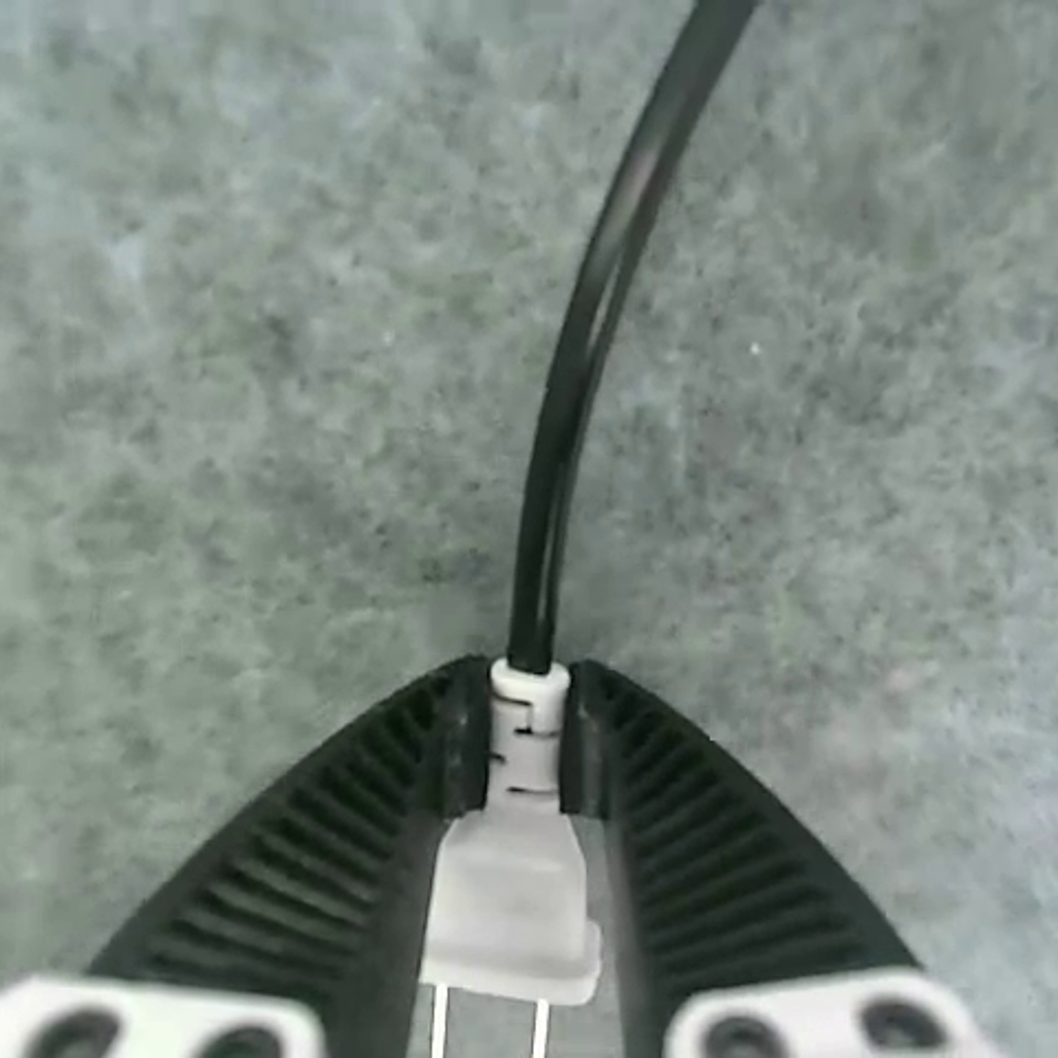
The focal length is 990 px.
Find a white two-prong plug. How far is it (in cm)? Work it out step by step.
Location: (512, 935)
Edge pixels: (511, 668), (511, 997)
Apparent span = 997 - 668 = 329 px
Actual span: about 4.2 cm
Depth = focal length * actual span / apparent span = 990 * 4.2 / 329 = 12.6 cm
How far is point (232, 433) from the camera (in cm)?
11.0
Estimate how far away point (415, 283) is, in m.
0.109
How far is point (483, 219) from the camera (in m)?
0.108
